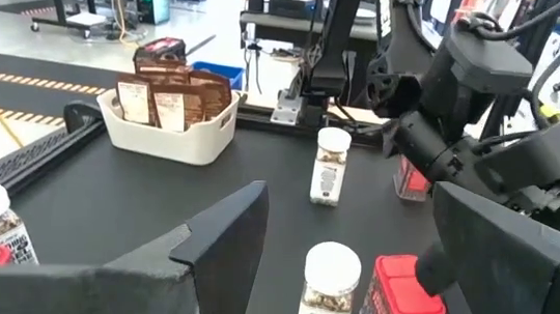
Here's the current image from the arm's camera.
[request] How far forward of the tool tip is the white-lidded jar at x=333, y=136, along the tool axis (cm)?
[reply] ~34.7 centimeters
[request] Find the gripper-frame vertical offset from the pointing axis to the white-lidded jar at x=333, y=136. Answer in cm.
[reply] down by 9.5 centimeters
